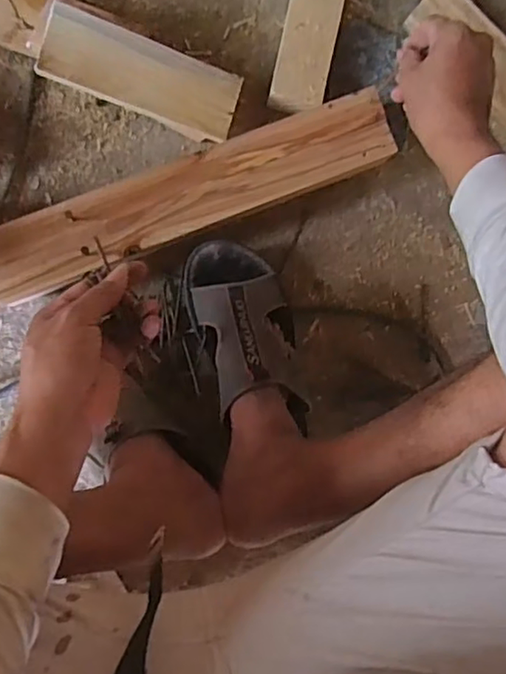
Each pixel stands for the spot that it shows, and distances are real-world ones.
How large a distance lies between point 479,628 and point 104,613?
0.237 meters

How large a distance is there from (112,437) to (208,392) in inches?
4.75

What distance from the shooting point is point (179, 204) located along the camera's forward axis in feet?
1.950

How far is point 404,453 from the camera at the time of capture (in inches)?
18.84

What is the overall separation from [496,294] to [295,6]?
0.425 metres

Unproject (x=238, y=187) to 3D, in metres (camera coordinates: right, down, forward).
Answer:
(-0.015, -0.153, 0.601)

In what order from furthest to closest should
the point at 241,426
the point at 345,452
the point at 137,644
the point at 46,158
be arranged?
the point at 46,158, the point at 241,426, the point at 345,452, the point at 137,644

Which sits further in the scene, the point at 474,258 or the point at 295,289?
the point at 295,289

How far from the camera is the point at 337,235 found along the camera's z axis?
26.35 inches

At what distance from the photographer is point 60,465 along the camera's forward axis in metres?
0.374

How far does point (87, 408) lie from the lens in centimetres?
39.1

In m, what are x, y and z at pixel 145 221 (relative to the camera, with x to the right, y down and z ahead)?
(-0.108, -0.117, 0.592)

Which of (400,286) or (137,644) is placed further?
(400,286)

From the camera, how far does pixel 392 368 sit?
2.245ft

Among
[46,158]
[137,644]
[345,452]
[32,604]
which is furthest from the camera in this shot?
[46,158]

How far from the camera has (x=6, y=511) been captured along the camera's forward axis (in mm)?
337

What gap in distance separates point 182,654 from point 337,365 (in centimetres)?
34.4

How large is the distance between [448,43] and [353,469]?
13.96 inches

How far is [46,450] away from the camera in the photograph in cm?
36.6

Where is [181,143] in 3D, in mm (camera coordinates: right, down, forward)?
(-80, -216, 650)

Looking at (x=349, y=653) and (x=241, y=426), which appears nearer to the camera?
(x=349, y=653)

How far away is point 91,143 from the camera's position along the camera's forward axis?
0.638 meters

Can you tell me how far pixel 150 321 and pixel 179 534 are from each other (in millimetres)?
219
